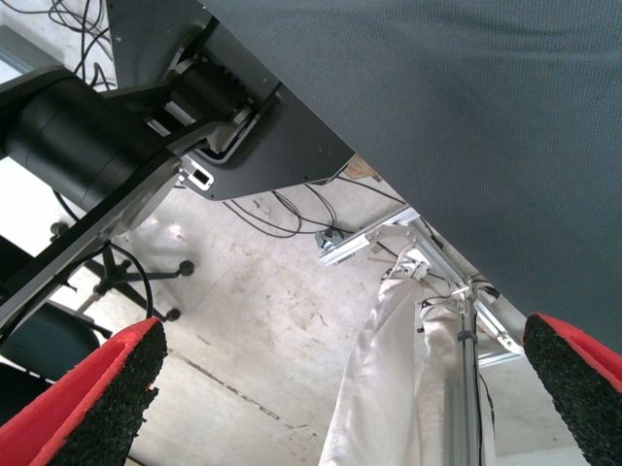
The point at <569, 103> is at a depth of 0.148 meters.
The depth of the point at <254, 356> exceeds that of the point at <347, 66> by 2.066 meters.
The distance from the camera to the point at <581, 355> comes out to 0.075 meters.
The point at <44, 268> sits 0.330 meters from the camera.
